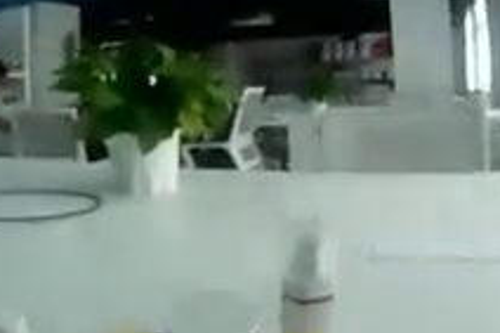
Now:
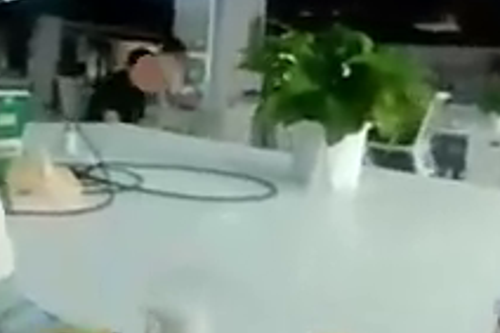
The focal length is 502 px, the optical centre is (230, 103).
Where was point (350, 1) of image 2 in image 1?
[163, 5]
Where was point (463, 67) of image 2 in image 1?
[281, 58]
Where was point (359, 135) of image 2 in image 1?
[172, 141]
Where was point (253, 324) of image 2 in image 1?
[92, 325]
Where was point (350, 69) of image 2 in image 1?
[155, 79]
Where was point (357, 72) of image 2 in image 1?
[161, 81]
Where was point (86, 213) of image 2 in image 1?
out of view
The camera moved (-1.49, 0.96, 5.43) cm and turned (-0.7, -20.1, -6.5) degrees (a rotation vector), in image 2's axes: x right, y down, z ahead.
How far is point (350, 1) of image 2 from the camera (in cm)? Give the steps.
In image 1: (163, 5)
Lens distortion: small
Without the rotation = (163, 5) rotated by (0.7, 20.1, 6.5) degrees = (353, 0)
Parallax in x = 353 - 350 = 3 px, too small to triangulate
Depth ≈ 553.2 cm
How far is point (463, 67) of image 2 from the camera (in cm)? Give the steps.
In image 1: (281, 58)
Lens distortion: too large to triangulate
Depth ≈ 489.8 cm
